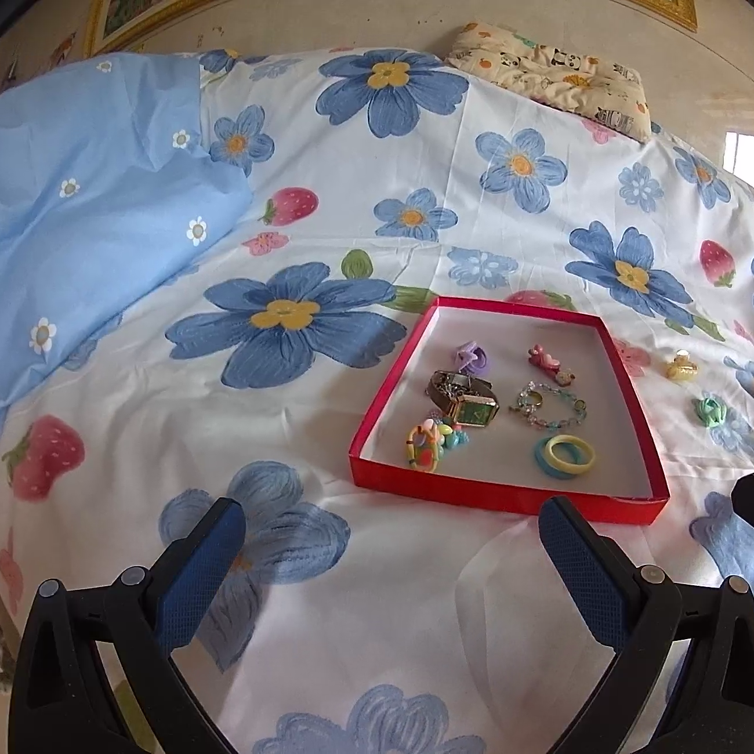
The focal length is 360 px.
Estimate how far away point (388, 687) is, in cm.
12.1
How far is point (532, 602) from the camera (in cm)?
14.3
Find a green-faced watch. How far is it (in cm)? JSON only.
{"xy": [465, 399], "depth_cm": 26.5}
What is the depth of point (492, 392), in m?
0.300
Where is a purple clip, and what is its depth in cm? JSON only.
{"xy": [471, 359], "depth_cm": 33.6}
